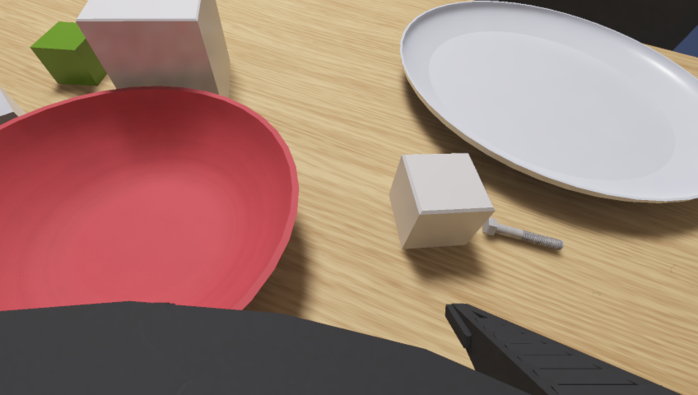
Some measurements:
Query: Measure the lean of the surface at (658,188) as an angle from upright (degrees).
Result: 67 degrees.
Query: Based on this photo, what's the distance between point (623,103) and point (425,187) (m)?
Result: 0.245 metres.
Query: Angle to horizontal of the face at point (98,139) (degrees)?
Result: 48 degrees.
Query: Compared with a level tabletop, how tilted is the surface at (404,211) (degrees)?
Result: 90 degrees.
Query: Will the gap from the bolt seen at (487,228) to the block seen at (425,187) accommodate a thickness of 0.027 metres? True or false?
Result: False.
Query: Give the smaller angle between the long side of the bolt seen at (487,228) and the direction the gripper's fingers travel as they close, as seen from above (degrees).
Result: 15 degrees.
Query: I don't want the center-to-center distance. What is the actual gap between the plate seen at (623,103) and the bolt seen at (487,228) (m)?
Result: 0.031 metres.
